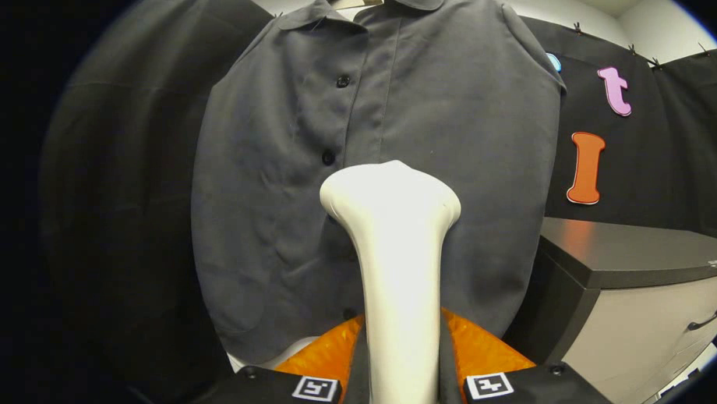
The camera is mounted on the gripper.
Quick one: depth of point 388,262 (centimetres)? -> 12.6 cm.
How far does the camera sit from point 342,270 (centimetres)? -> 24.5 cm.
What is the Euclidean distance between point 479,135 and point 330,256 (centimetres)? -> 19.8 cm.
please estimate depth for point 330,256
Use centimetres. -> 24.7 cm.
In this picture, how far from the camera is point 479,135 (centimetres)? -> 21.6 cm.
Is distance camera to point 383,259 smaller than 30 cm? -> Yes.
